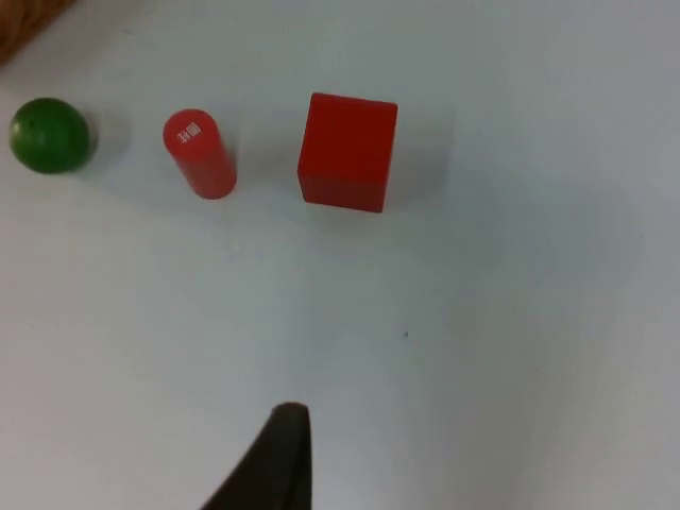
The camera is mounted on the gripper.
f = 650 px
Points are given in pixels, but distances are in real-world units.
Pixel (663, 113) lies at a distance from pixel (556, 104) of about 6.4 cm.
Judging by eye, pixel (453, 471) is 34.7 cm from the camera.
The estimated depth of pixel (383, 311) from the camera is 37.1 cm.
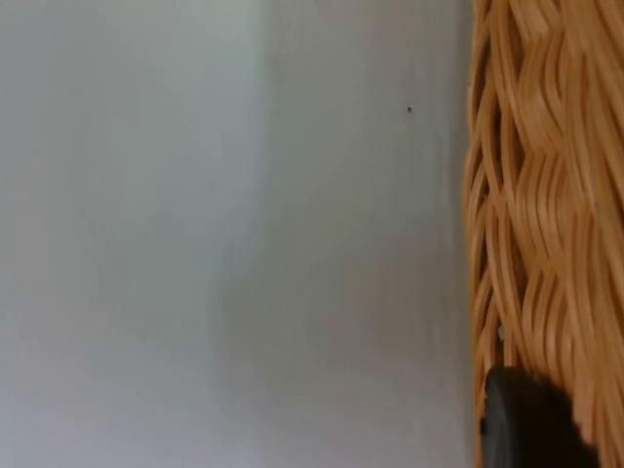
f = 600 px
Pixel (424, 197) lies at a distance from pixel (388, 26) of about 5.2 cm.
Judging by eye, pixel (417, 244) is 17.9 cm from the camera.
The estimated depth of pixel (103, 294) from the camera is 15.4 cm.
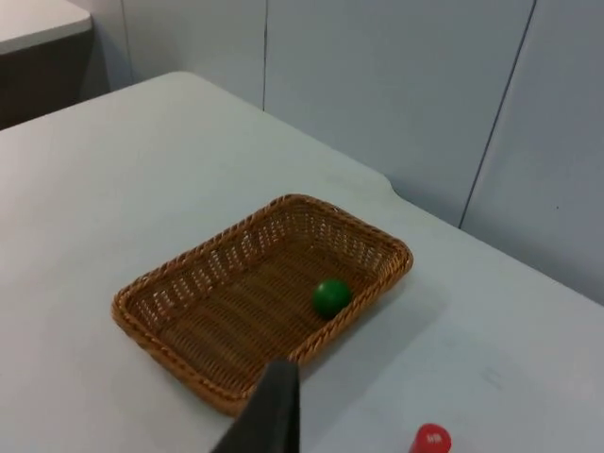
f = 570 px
Pixel (369, 78) lies at a distance from pixel (51, 67) of about 89.7 cm.
Judging by eye, pixel (558, 373) is 62.5 cm from the camera.
The estimated depth of pixel (51, 67) from the camera is 138.0 cm.
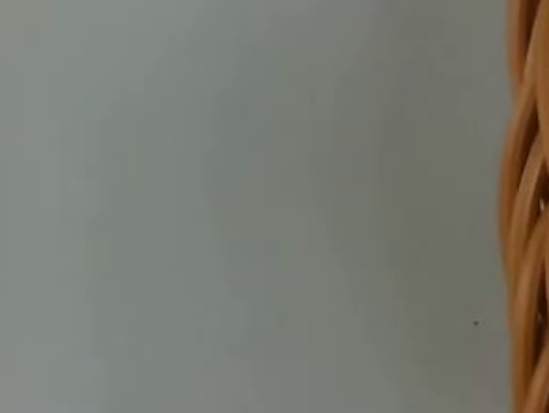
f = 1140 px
Pixel (391, 32) lies at a distance from pixel (14, 28) of about 10.8 cm.
Judging by eye, pixel (75, 391) is 27.4 cm from the camera.
The estimated depth of pixel (176, 10) from the camera is 30.6 cm.
